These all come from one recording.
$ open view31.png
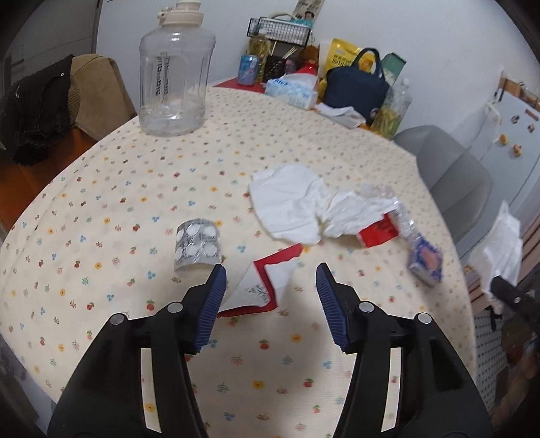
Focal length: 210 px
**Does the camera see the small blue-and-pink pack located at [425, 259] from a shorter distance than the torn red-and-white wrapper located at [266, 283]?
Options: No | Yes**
No

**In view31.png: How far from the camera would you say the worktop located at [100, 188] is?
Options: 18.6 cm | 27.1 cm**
18.6 cm

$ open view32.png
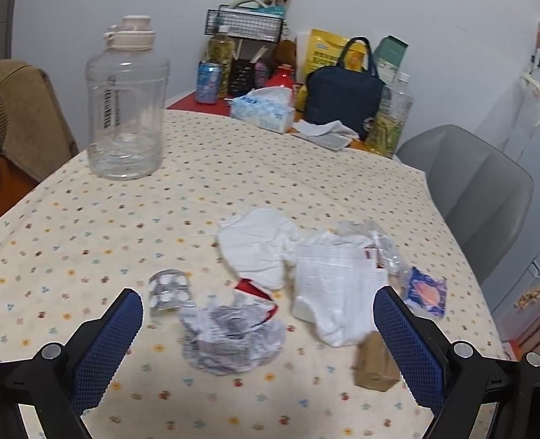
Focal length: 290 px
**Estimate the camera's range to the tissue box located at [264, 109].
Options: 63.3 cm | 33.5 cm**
63.3 cm

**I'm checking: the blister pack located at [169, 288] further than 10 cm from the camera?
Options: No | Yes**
Yes

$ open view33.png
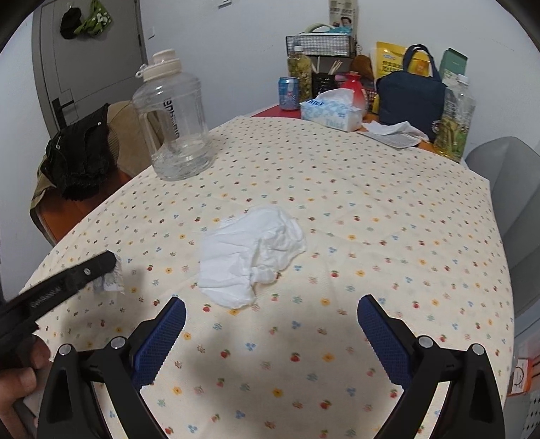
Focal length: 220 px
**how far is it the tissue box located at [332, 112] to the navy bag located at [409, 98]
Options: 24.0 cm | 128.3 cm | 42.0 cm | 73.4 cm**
24.0 cm

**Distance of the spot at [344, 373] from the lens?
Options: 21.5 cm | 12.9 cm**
12.9 cm

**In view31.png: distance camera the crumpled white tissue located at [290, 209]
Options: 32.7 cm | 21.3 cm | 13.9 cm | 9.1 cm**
21.3 cm

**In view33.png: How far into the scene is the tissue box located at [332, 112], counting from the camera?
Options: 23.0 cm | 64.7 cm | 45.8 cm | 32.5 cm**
45.8 cm

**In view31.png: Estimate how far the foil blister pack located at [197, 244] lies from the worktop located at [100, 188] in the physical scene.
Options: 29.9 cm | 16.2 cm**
16.2 cm

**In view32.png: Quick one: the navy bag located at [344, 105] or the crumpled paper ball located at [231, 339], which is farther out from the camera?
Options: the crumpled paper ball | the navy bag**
the navy bag

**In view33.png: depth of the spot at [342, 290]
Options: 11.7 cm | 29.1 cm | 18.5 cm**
18.5 cm

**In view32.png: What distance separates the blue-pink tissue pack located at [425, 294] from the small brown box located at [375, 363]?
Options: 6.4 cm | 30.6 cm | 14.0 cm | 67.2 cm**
14.0 cm

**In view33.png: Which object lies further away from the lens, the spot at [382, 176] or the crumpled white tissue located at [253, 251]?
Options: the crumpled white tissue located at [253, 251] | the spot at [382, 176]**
the spot at [382, 176]

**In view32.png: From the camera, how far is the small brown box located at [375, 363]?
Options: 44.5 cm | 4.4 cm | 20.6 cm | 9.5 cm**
20.6 cm

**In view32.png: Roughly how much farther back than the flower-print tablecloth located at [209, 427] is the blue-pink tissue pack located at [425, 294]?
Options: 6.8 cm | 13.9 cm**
13.9 cm

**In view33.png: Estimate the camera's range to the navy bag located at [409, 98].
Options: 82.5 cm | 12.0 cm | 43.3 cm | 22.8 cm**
43.3 cm

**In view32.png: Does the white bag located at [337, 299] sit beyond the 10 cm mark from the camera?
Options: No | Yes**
Yes

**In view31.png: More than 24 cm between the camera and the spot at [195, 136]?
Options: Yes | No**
Yes

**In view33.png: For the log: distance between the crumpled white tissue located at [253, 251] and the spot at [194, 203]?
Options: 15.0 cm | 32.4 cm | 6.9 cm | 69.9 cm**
15.0 cm

